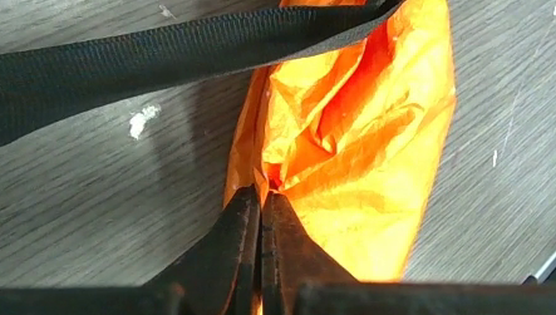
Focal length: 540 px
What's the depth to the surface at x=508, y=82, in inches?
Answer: ~9.9 in.
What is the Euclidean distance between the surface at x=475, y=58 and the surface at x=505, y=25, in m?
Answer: ~0.026 m.
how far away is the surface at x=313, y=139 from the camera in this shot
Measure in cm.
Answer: ~13.0 cm.
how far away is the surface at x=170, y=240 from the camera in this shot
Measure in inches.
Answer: ~5.9 in.
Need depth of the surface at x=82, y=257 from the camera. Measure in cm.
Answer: ~13.4 cm.
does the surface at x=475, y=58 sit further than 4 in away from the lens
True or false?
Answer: True.
